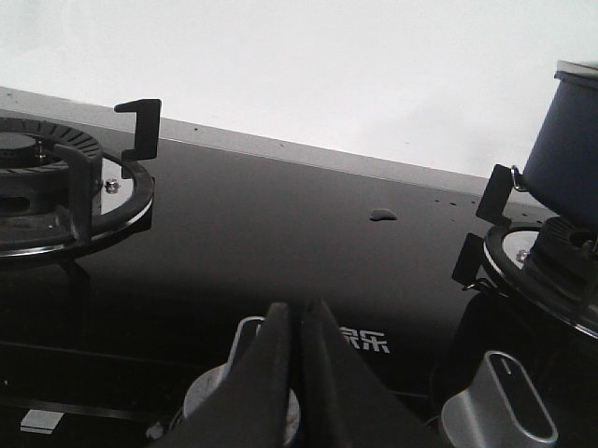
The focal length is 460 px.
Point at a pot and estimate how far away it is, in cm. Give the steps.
Pixel: (569, 149)
Endpoints: (559, 63), (559, 213)
Size in pixels = 213 - 63 = 150 px
Physical size ≈ 10.5 cm
Depth = focal length × physical size / size in pixels = 460 × 10.5 / 150 = 32.2 cm
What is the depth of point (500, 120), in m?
0.571
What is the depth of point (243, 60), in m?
0.529
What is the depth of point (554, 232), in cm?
35.1
